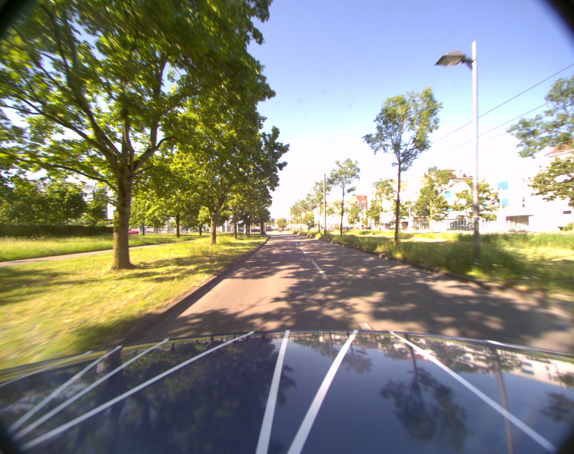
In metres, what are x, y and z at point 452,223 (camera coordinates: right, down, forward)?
(39.35, -1.37, 48.26)

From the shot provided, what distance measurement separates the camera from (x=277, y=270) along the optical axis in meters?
8.03

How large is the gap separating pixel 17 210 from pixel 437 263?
41.5 m

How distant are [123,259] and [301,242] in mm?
16826

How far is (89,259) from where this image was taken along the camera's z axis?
10512 millimetres

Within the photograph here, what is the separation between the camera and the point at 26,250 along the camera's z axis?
11.5 meters

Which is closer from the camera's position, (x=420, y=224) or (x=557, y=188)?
(x=557, y=188)

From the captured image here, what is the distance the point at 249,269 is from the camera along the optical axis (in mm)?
8262

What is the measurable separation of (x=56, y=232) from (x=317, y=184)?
3820 cm

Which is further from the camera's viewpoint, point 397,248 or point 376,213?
point 376,213

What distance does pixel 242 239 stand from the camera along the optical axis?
26.7 metres

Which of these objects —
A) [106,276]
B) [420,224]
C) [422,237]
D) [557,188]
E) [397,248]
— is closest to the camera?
[106,276]

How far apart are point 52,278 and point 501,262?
13.3m

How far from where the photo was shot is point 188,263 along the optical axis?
367 inches

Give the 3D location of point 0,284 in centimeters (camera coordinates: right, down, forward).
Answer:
(-856, 165, 600)

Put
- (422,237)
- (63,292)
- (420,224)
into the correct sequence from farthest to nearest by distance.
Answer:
(420,224) > (422,237) > (63,292)

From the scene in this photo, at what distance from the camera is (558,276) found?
16.5ft

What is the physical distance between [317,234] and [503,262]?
79.7 ft

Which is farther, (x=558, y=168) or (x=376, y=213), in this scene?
(x=376, y=213)

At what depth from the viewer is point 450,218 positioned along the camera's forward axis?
160 ft

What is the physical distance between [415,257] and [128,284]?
9.69 m

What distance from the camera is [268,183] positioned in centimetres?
1547

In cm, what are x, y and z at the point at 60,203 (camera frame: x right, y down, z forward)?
(-3893, -433, 3441)
